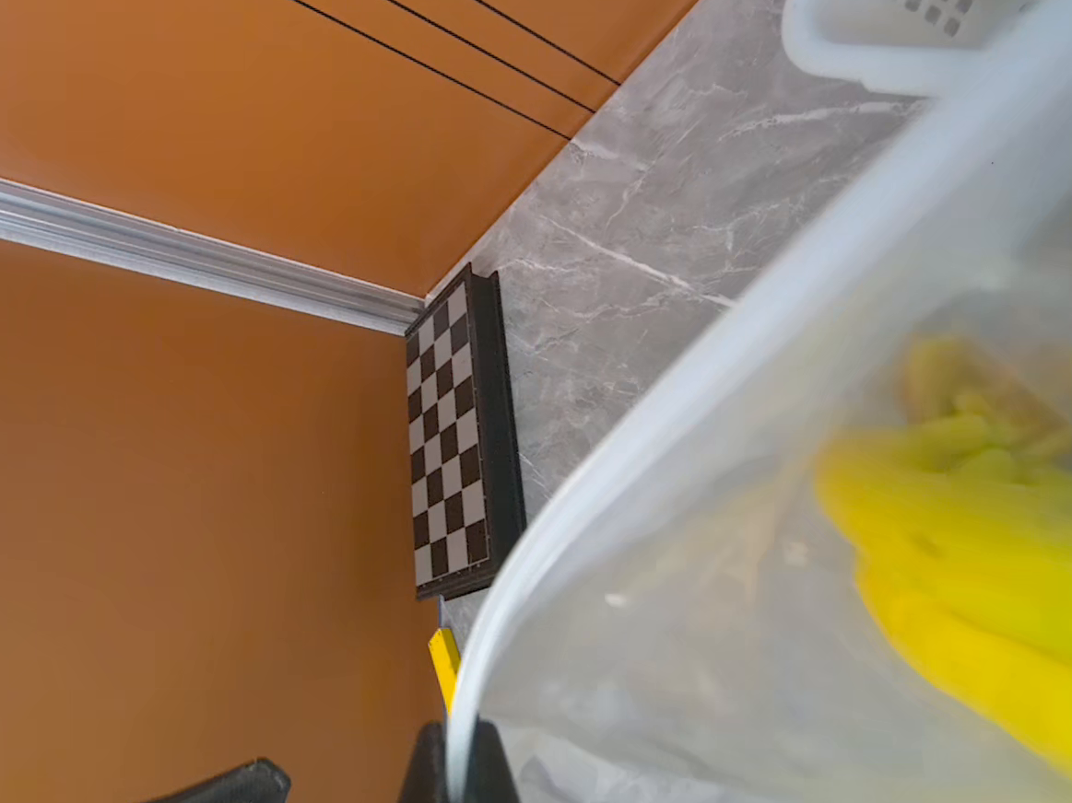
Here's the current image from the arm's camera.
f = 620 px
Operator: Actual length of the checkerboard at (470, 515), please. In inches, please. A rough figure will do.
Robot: Somewhere around 13 in.
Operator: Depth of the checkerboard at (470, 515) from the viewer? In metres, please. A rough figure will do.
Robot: Roughly 0.61 m from the viewpoint.
